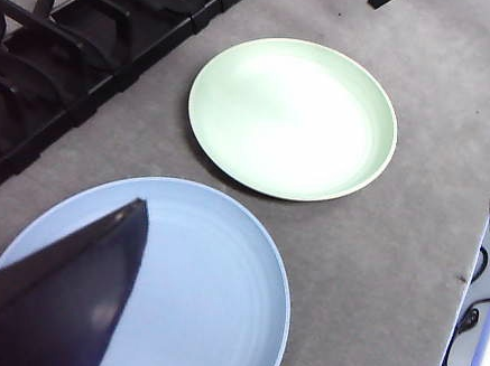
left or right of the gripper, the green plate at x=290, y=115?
Left

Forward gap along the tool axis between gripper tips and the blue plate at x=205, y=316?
Approx. 17.7 centimeters

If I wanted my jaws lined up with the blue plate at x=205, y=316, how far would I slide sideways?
8.2 centimeters left

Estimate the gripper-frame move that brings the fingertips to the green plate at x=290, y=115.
2.9 centimeters left, then 11.1 centimeters down, then 35.8 centimeters forward

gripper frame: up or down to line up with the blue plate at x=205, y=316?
Down

